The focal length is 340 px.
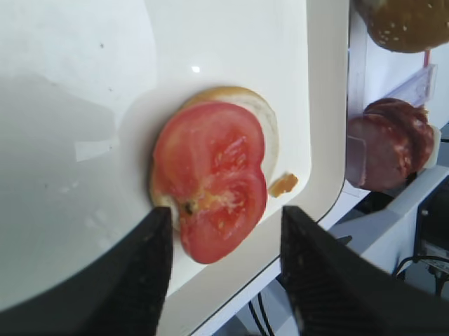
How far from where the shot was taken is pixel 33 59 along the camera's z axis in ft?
0.41

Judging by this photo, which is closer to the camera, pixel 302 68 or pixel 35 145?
pixel 35 145

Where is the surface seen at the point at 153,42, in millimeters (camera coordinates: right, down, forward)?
(-32, -49, 153)

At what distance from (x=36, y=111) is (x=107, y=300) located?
0.09 metres

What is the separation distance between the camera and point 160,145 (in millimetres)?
153

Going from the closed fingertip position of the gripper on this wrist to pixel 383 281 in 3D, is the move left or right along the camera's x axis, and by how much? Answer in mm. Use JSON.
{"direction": "right", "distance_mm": 32}

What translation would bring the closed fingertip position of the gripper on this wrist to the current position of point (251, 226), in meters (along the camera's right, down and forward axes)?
(0.013, 0.014, 0.070)

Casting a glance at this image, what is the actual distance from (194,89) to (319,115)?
10.8 cm

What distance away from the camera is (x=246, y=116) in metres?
0.16

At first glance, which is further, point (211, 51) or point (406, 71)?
point (406, 71)

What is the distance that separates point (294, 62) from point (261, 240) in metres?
0.12

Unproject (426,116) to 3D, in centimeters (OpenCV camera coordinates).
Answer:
(13.9, -2.4, 24.1)

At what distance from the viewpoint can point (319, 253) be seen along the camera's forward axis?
3.31 inches

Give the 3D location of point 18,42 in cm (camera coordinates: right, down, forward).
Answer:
(-7.2, -3.8, 12.1)

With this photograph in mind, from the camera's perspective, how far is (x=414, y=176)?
0.44 meters

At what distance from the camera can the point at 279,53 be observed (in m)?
0.21

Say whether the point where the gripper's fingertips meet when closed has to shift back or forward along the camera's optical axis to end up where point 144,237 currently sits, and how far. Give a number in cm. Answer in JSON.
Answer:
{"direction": "back", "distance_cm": 2.8}

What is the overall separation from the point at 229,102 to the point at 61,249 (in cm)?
10.1

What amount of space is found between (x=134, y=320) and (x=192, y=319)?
141mm

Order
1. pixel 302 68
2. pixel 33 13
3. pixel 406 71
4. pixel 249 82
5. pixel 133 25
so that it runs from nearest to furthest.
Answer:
pixel 33 13
pixel 133 25
pixel 249 82
pixel 302 68
pixel 406 71

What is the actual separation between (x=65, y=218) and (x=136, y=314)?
91 mm

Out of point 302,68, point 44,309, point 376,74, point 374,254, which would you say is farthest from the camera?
point 374,254

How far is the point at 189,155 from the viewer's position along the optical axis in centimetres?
15.3

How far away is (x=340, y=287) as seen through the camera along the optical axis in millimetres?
69

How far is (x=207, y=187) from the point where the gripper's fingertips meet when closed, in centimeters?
4.4

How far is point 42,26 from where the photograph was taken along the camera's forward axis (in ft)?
0.41
